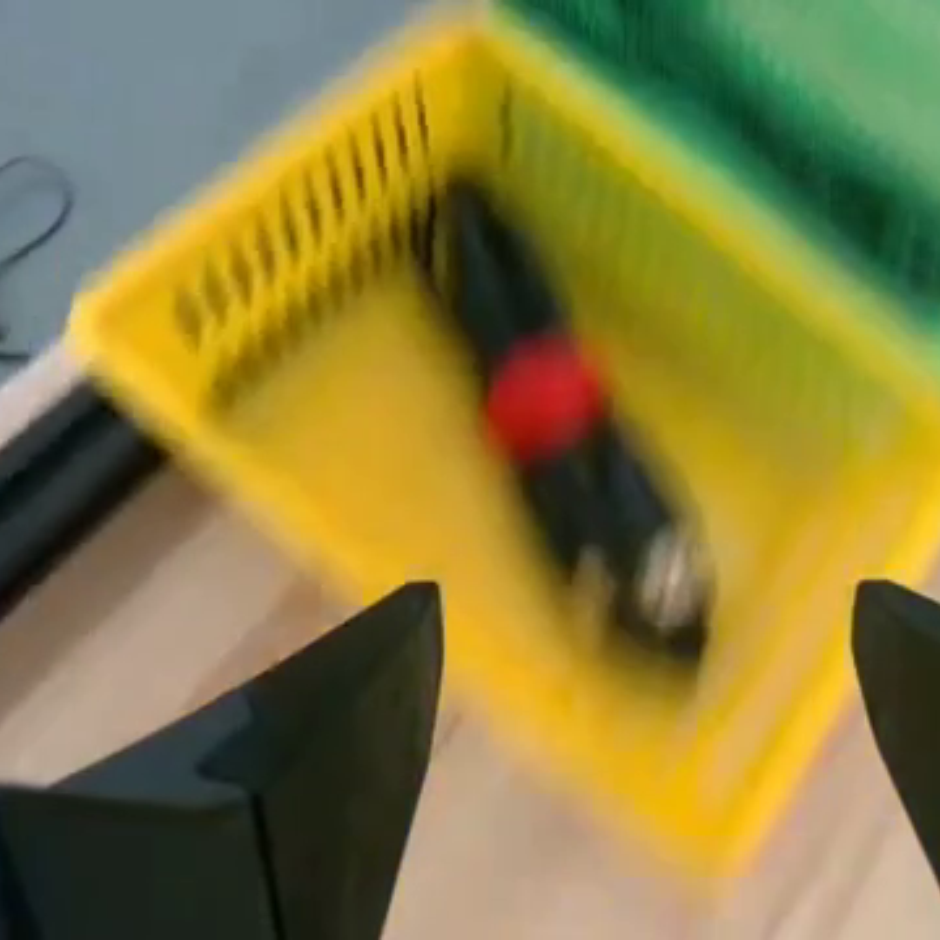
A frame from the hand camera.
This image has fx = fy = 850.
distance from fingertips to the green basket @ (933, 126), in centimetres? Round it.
About 21 cm

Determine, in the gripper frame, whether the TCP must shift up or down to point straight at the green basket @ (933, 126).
Up

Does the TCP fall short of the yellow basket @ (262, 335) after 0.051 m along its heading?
Yep

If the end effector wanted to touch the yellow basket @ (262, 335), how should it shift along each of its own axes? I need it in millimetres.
Left by 82 mm, up by 21 mm, forward by 92 mm

